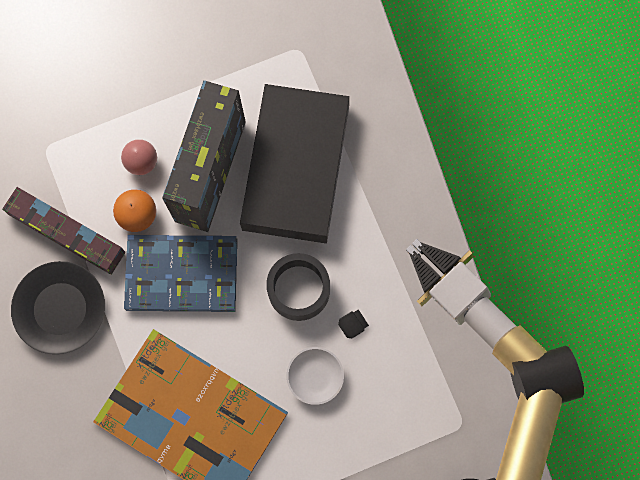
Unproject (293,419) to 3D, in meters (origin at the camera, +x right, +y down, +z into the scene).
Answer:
(-0.040, 0.274, 1.842)

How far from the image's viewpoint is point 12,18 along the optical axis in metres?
1.998

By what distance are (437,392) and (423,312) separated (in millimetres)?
126

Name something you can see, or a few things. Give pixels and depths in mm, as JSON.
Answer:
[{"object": "plug", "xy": [353, 324], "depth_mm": 1867}]

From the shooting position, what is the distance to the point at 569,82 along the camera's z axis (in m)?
2.701

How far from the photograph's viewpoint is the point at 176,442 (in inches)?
71.83

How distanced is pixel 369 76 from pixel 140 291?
1.668 feet

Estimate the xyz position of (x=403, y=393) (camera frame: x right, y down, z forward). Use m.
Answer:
(0.128, 0.235, 1.849)

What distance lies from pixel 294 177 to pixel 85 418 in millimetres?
490

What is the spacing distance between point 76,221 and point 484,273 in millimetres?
1038

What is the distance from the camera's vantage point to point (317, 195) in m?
1.869

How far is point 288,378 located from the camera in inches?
72.27

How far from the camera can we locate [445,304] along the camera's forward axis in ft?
5.036

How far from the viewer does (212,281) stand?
6.143 ft

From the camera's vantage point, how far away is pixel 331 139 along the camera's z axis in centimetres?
189.0
